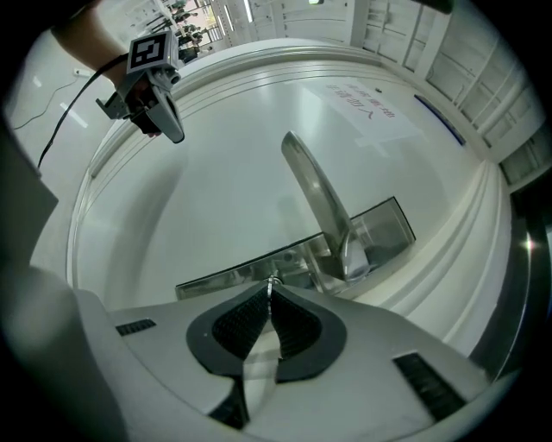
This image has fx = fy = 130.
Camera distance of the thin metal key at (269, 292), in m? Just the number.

0.098

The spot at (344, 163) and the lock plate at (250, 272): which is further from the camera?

spot at (344, 163)

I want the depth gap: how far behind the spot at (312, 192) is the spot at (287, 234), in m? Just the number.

0.058

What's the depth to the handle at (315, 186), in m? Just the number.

0.091

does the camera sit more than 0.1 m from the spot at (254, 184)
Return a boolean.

True

